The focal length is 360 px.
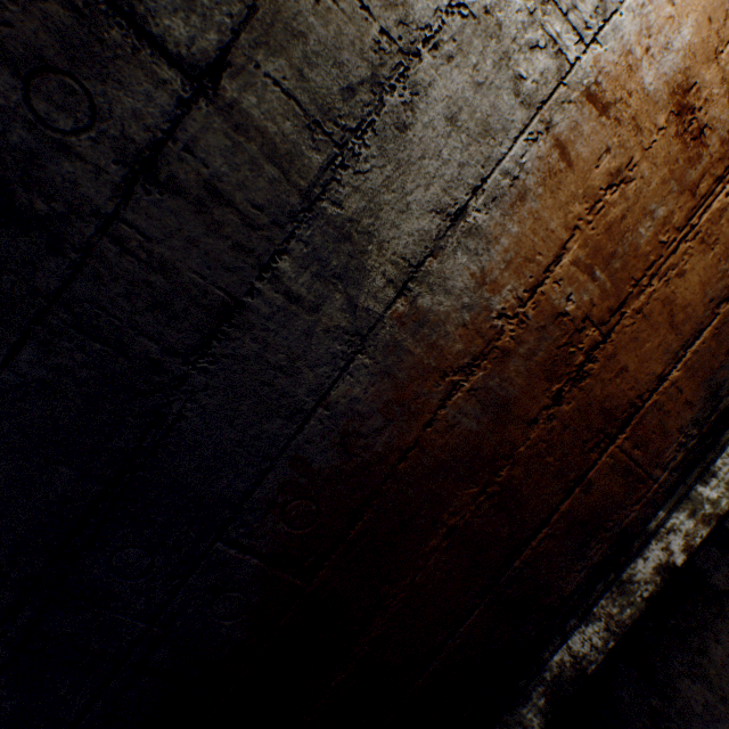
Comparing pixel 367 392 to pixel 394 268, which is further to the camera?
pixel 367 392

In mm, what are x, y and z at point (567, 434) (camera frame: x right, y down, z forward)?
(720, 248, 1290)

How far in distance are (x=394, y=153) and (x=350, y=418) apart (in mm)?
737

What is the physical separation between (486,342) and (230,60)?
97 cm

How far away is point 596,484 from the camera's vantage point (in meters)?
1.38

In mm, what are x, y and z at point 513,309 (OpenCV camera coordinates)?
(461, -171, 1130)

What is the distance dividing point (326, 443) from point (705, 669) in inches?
60.7

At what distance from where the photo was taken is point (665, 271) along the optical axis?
123 centimetres

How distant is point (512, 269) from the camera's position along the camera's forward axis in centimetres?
110

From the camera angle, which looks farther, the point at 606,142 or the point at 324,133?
the point at 606,142

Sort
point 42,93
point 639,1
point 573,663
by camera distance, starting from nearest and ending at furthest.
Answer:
point 42,93 → point 639,1 → point 573,663

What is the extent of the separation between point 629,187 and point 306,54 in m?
1.01

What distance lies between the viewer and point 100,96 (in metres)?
0.76

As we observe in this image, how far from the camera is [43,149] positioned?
754mm

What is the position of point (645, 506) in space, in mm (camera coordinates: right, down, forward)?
(1125, 568, 1461)

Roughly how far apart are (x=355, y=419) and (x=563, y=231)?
85cm

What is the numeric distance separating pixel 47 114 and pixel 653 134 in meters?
1.57

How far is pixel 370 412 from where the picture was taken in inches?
43.4

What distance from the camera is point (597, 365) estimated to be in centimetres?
125

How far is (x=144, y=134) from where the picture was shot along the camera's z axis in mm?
805

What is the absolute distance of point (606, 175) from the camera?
1099 mm

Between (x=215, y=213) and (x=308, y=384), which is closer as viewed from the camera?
(x=215, y=213)

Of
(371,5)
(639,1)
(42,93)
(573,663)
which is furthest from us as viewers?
(573,663)
